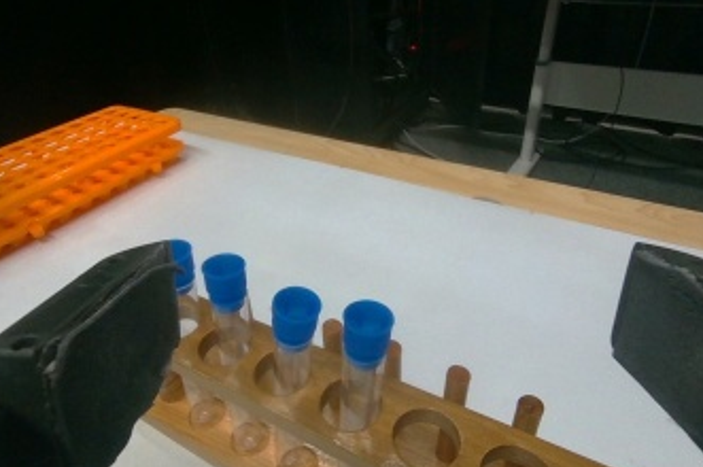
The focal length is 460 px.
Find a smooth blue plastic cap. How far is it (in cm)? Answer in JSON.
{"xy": [224, 266], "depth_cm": 17.7}
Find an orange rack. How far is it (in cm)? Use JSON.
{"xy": [45, 177], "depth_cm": 42.6}
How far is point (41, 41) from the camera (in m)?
1.164
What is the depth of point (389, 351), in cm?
19.9
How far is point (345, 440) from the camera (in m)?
0.156
